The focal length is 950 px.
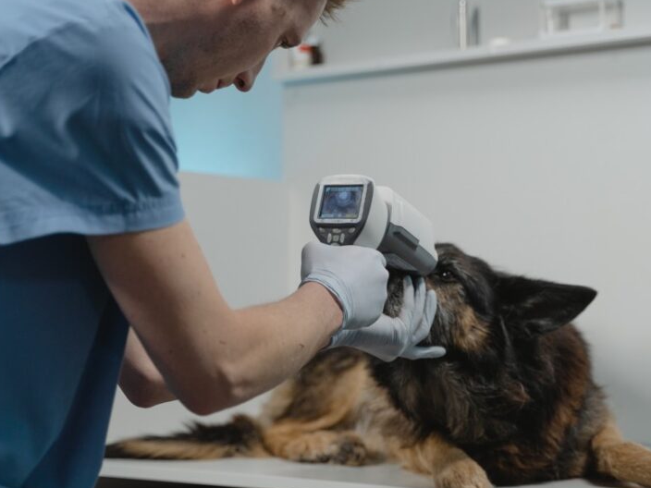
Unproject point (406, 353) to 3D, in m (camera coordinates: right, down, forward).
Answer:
(0.14, 0.19, 1.61)

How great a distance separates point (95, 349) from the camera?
3.65 ft

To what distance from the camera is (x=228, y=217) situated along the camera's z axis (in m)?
2.80

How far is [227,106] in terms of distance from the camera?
326cm

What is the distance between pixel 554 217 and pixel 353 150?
0.68m

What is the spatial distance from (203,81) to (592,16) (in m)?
1.65

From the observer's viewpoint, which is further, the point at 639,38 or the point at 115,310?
the point at 639,38

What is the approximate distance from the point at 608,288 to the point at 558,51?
66cm

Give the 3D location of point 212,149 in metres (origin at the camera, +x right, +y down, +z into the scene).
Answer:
(-0.39, -0.33, 3.29)

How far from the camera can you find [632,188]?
2.48m

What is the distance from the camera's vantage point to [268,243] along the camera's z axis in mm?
2952

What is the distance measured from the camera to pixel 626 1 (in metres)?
2.53

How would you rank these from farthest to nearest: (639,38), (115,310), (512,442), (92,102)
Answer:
(639,38)
(512,442)
(115,310)
(92,102)

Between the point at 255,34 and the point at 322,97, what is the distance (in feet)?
6.01

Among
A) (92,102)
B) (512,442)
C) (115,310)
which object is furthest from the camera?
(512,442)

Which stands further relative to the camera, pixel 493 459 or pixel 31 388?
pixel 493 459

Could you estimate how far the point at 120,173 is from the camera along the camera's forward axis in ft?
2.99

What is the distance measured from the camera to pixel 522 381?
1998 mm

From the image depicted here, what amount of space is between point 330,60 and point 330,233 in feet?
5.61

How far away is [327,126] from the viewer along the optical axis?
9.71 ft

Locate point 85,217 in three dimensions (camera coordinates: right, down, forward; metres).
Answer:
(-0.23, -0.02, 0.91)

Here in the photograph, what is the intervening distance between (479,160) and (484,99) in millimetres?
174

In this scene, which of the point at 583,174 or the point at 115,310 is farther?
the point at 583,174
